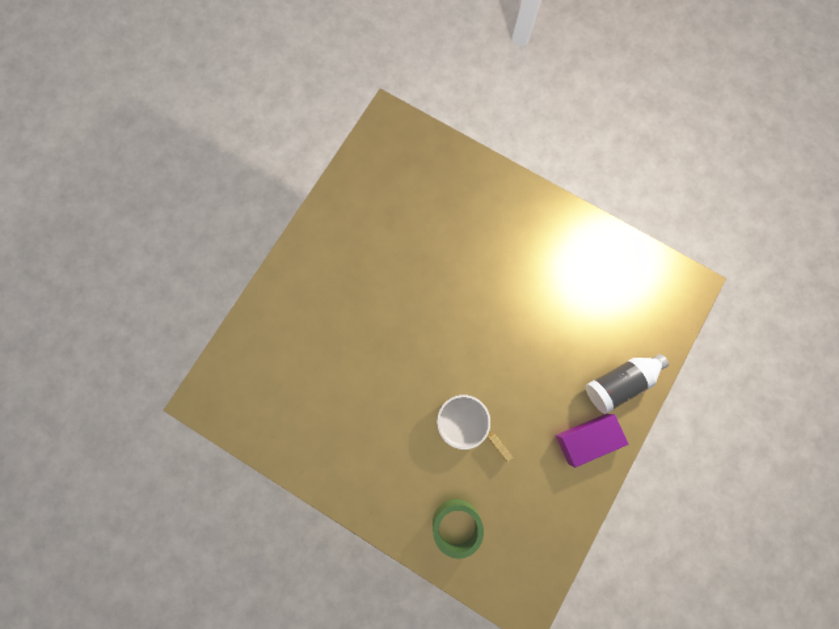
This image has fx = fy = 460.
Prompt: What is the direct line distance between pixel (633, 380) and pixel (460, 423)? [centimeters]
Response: 35.5 cm.

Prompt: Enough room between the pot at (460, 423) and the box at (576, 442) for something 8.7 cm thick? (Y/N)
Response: Y.

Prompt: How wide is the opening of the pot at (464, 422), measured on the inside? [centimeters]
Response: 9.8 cm.

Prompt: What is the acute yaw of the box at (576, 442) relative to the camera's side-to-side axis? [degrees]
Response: 22 degrees.

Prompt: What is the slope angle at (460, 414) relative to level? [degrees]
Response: 0 degrees.

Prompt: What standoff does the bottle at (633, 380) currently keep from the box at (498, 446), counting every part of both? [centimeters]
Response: 20.6 cm.

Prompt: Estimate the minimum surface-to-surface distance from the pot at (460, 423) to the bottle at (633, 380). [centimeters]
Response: 21.2 cm.

